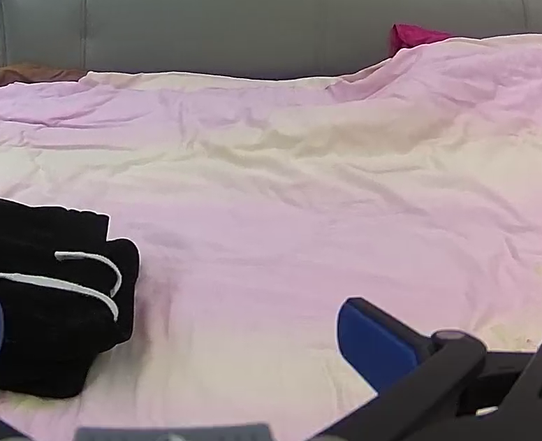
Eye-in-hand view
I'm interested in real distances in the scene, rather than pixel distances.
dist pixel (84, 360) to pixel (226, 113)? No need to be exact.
25 inches
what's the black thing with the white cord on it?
It's a folded black garment with a white drawstring.
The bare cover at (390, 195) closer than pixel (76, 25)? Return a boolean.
true
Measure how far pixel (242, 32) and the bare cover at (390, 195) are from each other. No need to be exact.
30 inches
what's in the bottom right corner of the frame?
That's part of the gripper, a dark finger with a blue pad.
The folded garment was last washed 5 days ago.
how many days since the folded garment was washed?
It was last washed 5 days ago.
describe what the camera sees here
A folded black garment with a white drawstring lies on a pink and cream sheet in front of a grey padded backrest, with part of a dark gripper with a blue pad at the bottom.
